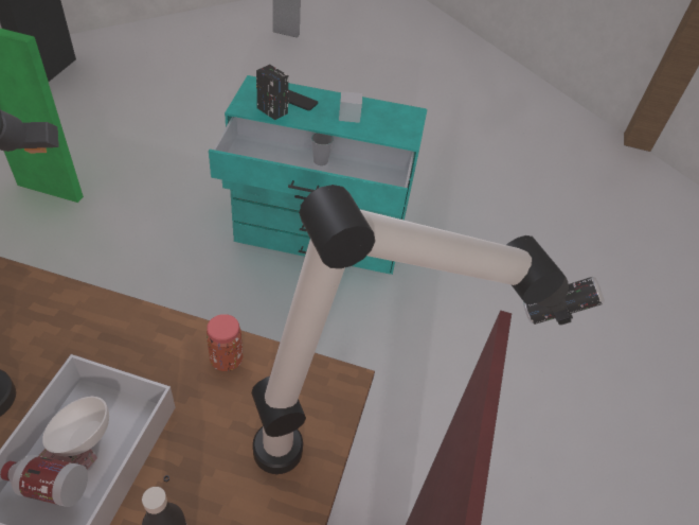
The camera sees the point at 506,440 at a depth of 2.2 meters.
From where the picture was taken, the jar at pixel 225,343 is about 1.1 meters away.
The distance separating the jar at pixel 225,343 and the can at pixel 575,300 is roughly 0.6 meters.
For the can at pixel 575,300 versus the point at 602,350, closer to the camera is the can at pixel 575,300.
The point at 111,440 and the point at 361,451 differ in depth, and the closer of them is the point at 111,440.
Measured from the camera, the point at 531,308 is 1.1 meters away.
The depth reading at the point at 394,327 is 2.4 meters.
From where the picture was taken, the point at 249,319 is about 2.4 meters away.
